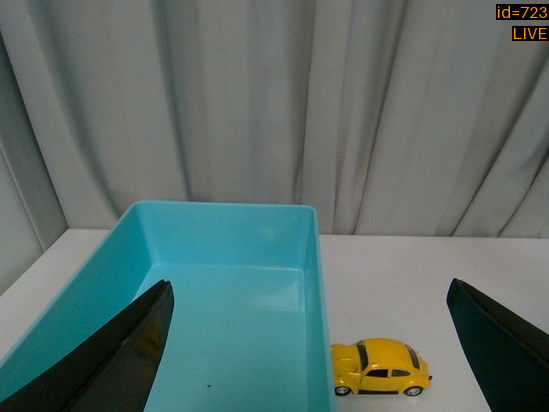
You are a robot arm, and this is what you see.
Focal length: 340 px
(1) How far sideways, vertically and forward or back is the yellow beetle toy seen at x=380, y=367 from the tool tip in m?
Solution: right 0.092 metres; down 0.220 metres; forward 0.127 metres
